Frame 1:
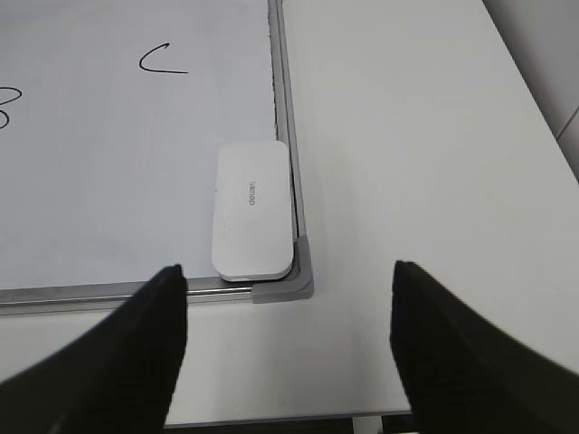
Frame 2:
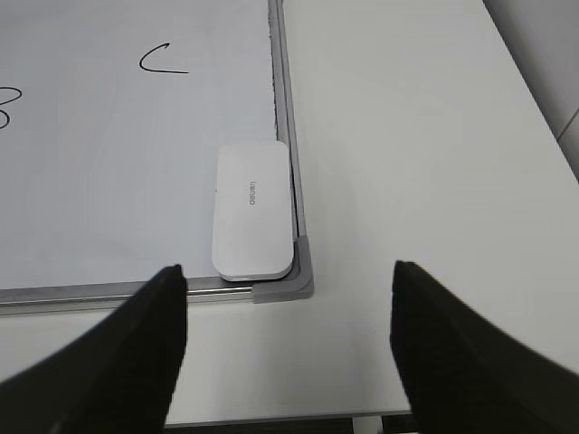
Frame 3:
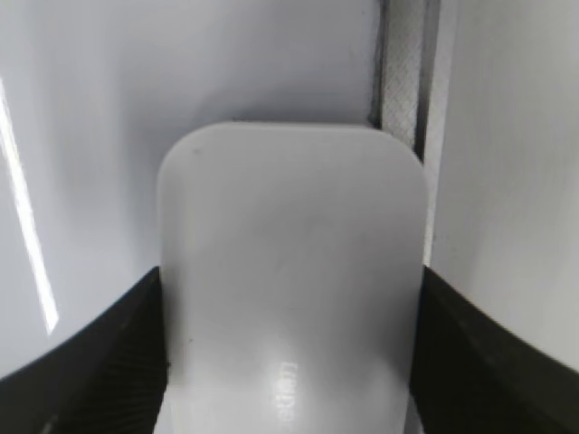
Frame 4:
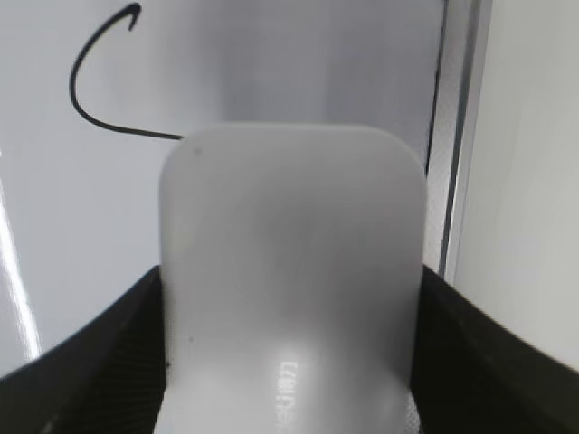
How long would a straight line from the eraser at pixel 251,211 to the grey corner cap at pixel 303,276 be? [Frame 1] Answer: 2.7 in
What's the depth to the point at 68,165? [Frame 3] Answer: 5.3 in
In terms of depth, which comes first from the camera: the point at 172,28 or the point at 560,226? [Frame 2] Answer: the point at 560,226
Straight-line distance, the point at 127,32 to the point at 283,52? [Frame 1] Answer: 7.2 in
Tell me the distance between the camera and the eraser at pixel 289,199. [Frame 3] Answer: 3.8 in
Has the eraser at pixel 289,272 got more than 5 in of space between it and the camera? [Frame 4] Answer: no
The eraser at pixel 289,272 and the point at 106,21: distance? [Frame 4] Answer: 5.4 in
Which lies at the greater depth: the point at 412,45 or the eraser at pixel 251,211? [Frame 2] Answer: the point at 412,45
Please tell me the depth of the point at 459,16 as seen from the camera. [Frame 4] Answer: 7.2 in
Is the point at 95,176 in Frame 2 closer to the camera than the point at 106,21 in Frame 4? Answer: no
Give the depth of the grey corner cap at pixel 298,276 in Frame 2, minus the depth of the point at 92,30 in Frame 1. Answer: -7.3 in
